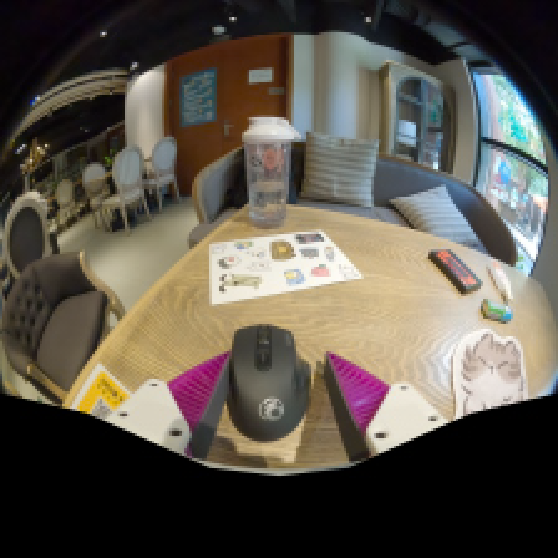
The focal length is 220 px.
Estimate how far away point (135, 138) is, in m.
2.308
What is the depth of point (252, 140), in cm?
31.7
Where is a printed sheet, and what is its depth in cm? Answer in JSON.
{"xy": [275, 265], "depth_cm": 33.6}
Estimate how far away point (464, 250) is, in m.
0.404
